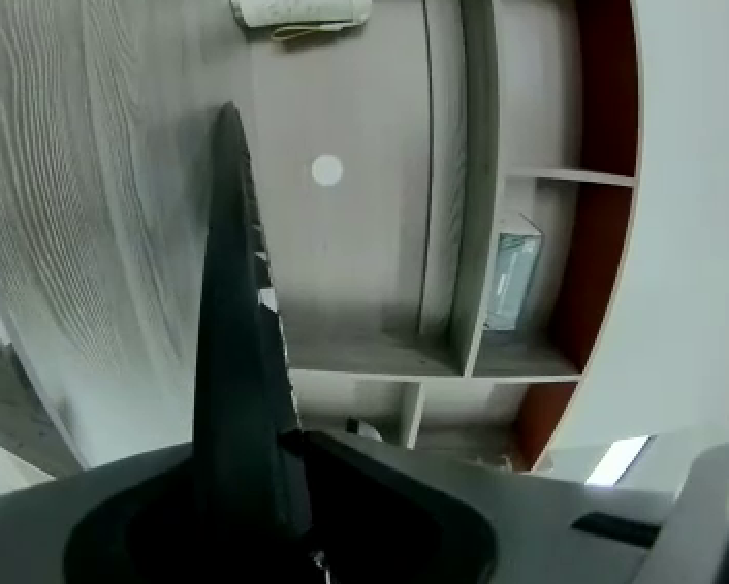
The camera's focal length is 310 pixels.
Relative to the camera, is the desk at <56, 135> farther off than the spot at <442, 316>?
no

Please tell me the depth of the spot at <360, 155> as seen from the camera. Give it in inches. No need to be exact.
19 in

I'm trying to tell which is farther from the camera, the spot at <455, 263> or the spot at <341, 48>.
the spot at <455, 263>

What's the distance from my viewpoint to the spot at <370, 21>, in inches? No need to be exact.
16 in

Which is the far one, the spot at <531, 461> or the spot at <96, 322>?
the spot at <531, 461>

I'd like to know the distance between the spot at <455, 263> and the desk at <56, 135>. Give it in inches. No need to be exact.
22 in

